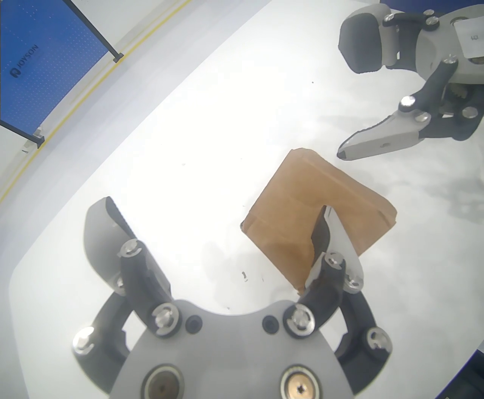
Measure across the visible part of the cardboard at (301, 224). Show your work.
Physical span ≈ 8.0 cm
Opposite edges: (267, 257), (352, 178)
Span in the image = sqrt((352 - 267)^2 + (257 - 178)^2) = 116 px
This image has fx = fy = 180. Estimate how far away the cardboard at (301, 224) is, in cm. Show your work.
Distance = focal length * physical span / span in the image = 180 * 8.0 / 116 = 12.4 cm
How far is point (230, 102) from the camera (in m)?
0.328
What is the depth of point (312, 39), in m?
0.317
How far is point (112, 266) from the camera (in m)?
0.075
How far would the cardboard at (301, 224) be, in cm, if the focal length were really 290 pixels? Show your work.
Distance = focal length * physical span / span in the image = 290 * 8.0 / 116 = 20.0 cm
